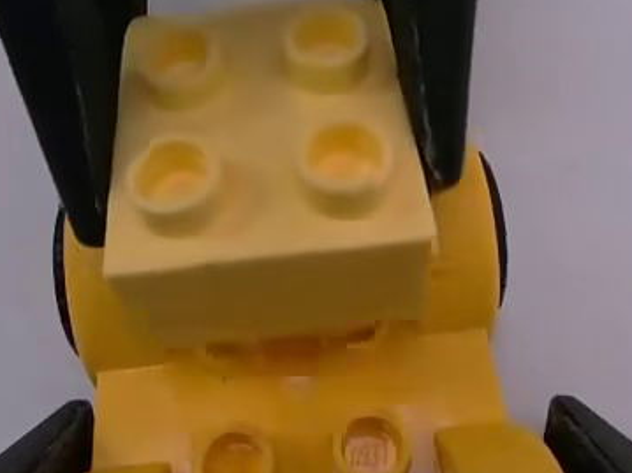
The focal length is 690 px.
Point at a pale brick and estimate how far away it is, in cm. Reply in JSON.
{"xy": [268, 241], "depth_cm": 6.9}
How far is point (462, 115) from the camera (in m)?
0.073
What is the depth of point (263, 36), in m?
0.084
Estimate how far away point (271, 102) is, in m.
0.079
